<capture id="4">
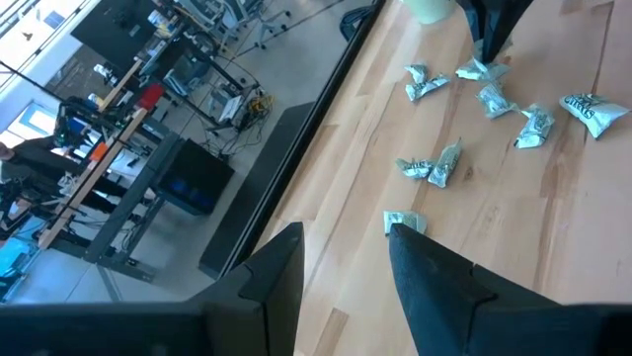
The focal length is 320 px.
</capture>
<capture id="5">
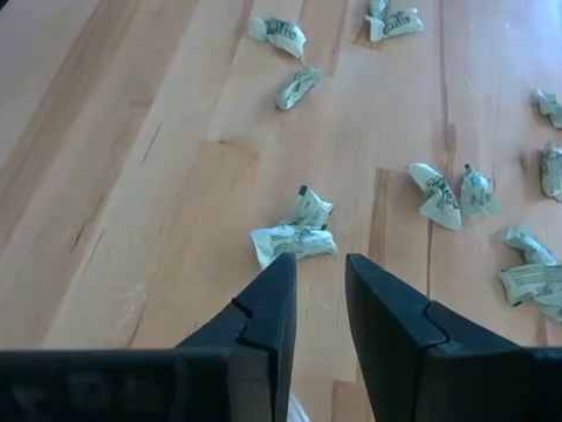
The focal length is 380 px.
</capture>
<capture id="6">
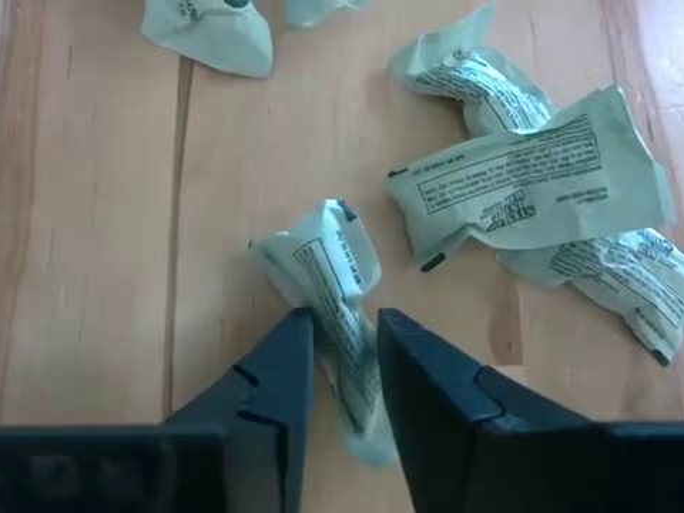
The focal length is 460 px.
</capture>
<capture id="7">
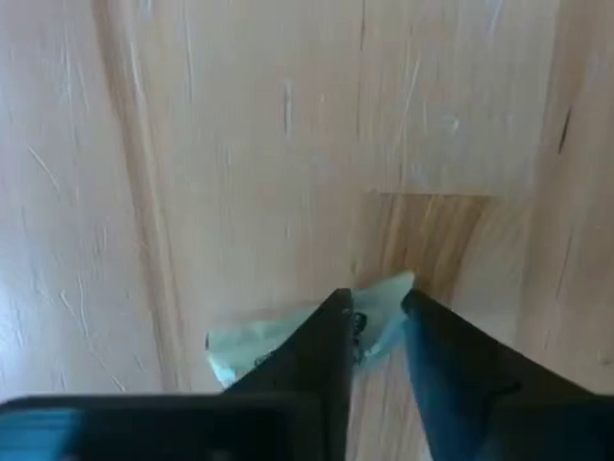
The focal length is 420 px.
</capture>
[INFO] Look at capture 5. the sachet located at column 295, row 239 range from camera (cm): 24
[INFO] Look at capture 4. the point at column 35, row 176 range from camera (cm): 271
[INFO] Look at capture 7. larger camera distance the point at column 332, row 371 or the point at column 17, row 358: point at column 17, row 358
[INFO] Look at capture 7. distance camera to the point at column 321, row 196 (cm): 10
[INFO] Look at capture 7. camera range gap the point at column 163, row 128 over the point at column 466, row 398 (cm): 4
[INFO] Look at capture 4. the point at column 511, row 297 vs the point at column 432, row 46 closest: point at column 511, row 297
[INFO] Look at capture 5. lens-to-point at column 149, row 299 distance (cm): 23
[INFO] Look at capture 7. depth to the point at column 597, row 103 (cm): 9
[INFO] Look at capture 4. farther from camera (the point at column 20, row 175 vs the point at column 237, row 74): point at column 237, row 74
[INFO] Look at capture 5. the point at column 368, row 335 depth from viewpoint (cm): 9
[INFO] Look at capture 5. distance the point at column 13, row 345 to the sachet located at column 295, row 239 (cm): 17
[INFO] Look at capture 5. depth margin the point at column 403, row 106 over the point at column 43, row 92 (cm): 4
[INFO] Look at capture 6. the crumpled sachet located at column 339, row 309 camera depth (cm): 10
